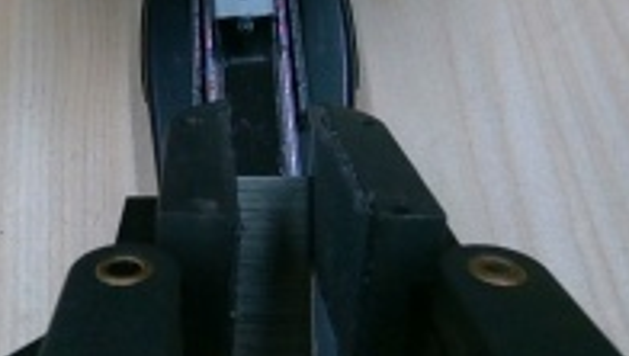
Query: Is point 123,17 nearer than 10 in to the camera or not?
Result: Yes
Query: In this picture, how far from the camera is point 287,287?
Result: 3.8 in
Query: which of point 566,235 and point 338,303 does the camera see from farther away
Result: Point 566,235
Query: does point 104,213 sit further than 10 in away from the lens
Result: No
